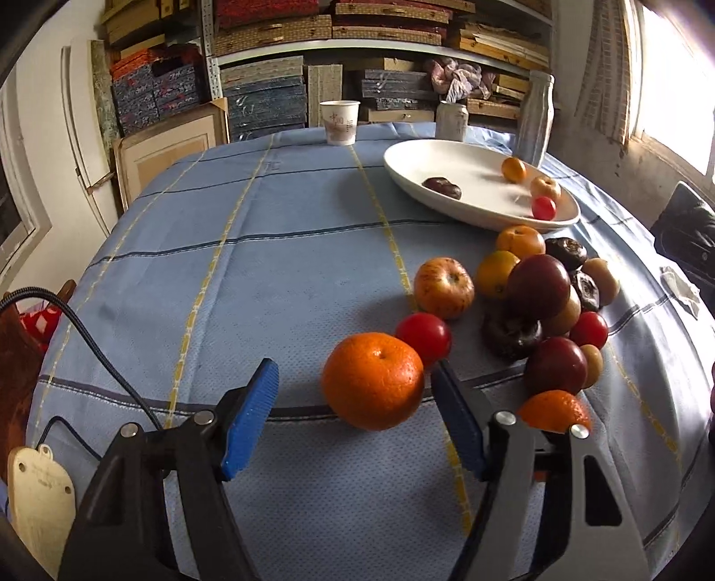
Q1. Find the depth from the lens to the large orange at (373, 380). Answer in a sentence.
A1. The range from the camera to the large orange at (373, 380) is 105 mm.

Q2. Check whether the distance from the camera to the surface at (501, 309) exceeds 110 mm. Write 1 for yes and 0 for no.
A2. 1

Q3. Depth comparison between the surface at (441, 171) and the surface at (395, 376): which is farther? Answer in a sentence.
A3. Of the surface at (441, 171) and the surface at (395, 376), the one sitting further away is the surface at (441, 171).

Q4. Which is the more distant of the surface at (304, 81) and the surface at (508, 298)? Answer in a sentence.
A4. Ranking the surface at (304, 81) and the surface at (508, 298) by depth, the farther comes out as the surface at (304, 81).

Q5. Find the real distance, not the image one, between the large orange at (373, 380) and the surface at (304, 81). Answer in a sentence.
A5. Measured in 3D, the distance from the large orange at (373, 380) to the surface at (304, 81) is 1414 mm.

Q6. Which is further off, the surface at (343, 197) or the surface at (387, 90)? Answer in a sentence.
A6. Comparing the surface at (343, 197) with the surface at (387, 90), the object at greater depth is the surface at (387, 90).

